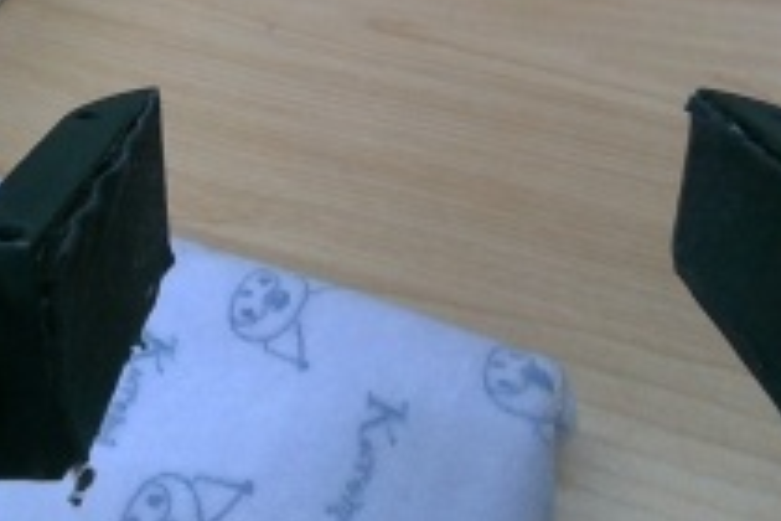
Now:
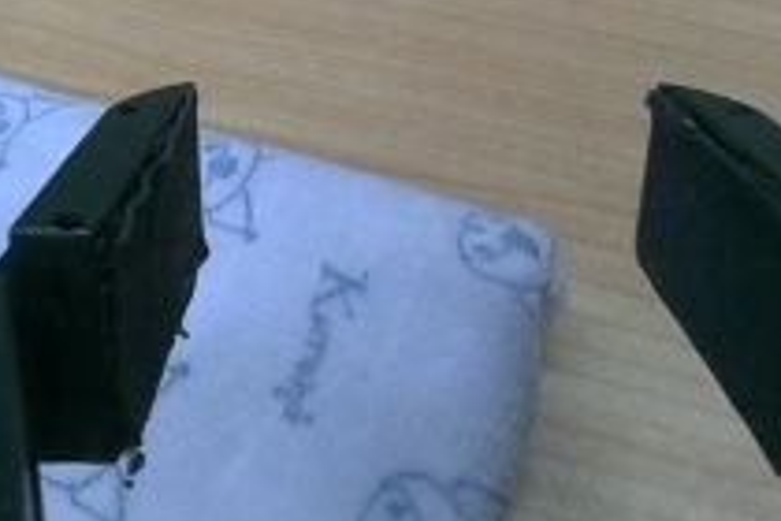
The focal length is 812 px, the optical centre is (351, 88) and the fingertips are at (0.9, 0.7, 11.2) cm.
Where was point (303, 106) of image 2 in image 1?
[337, 232]
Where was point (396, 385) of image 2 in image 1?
[433, 506]
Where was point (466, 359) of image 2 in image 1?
[494, 484]
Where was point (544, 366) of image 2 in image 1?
[558, 485]
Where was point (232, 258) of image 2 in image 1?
[288, 386]
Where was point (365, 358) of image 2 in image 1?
[406, 481]
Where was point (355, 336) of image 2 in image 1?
[397, 461]
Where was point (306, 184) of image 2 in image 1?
[350, 317]
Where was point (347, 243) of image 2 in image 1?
[388, 375]
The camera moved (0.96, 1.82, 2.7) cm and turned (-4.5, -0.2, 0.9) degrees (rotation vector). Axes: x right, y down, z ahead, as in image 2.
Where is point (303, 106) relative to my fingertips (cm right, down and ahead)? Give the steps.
Match in image 1: (337, 232)
Lens distortion: small
Without the rotation = (337, 232) rotated by (4.5, 0.2, -0.9) degrees = (342, 167)
Shift in y = 167 - 106 = 61 px
Pixels from centre = 167 - 88 = 79 px
Depth = (focal length · move down - pixels from centre · move ahead) / shift = (812 · 1.82 - 79 · 2.7) / 61 = (1477.84 - 213.3) / 61 = 1264.54 / 61 = 20.7 cm
Right of the camera = (x - centre x) · depth / focal length = (303 - 351) · 20.7 / 812 = -1.2 cm
Down from the camera = (y - centre y) · depth / focal length = (106 - 88) · 20.7 / 812 = 0.5 cm
Offset = (right, down, depth) - fingertips = (-1.2, 0.5, 20.7) - (0.9, 0.7, 11.2) = (-2.1, -0.2, 9.5) cm
Would closing now pinch that exact spot? no
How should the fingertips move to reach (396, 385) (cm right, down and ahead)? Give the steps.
Match in image 1: (433, 506)
Lens distortion: small
Without the rotation = (433, 506) rotated by (4.5, 0.2, -0.9) degrees = (439, 427)
Shift in x = 439 - 396 = 43 px
Pixels from centre = 439 - 351 = 88 px
Depth = (focal length · move right - pixels from centre · move ahead) / shift = (812 · 0.96 - 88 · 2.7) / 43 = (779.52 - 237.6) / 43 = 541.92 / 43 = 12.6 cm
Right of the camera = (x - centre x) · depth / focal length = (396 - 351) · 12.6 / 812 = 0.7 cm
Down from the camera = (y - centre y) · depth / focal length = (385 - 88) · 12.6 / 812 = 4.6 cm
Offset = (right, down, depth) - fingertips = (0.7, 4.6, 12.6) - (0.9, 0.7, 11.2) = (-0.2, 3.9, 1.4) cm
Would closing now pinch that exact spot? no
